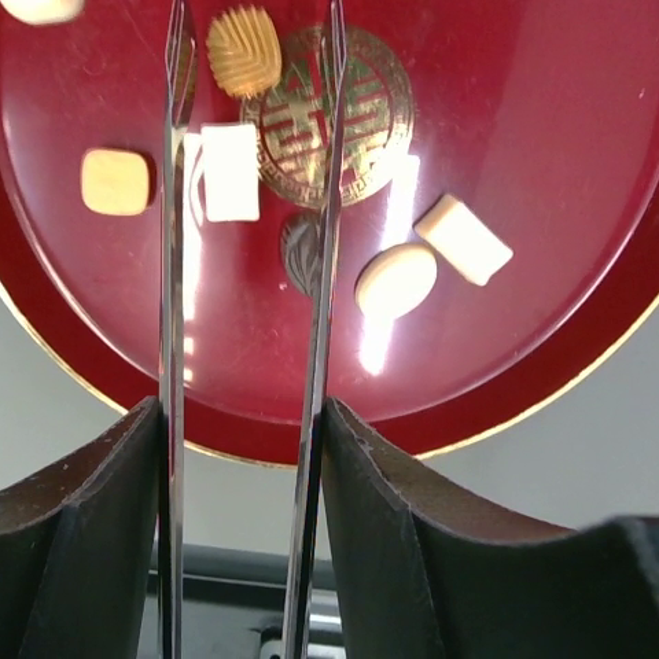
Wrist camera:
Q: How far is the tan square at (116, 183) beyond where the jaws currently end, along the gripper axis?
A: Around 110 millimetres forward.
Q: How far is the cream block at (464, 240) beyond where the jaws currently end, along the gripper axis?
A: Around 90 millimetres forward.
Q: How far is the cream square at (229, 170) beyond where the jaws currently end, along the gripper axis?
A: Around 106 millimetres forward.
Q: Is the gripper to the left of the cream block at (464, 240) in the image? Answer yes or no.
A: Yes.
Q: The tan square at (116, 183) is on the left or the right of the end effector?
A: Looks like left.
